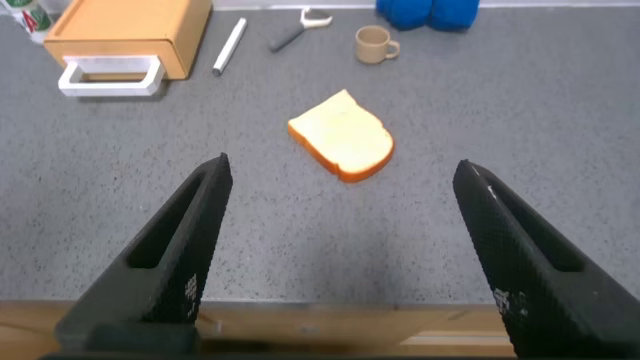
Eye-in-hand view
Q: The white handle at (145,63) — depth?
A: About 50.2 centimeters
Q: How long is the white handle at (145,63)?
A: About 15.3 centimeters
